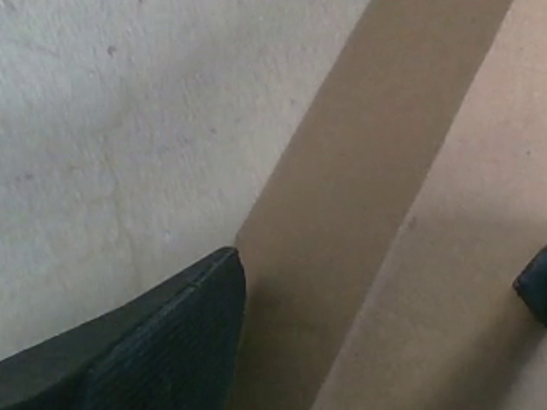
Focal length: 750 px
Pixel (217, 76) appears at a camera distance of 174 millimetres.
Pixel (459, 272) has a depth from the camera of 128 millimetres.
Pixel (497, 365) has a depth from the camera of 133 millimetres.
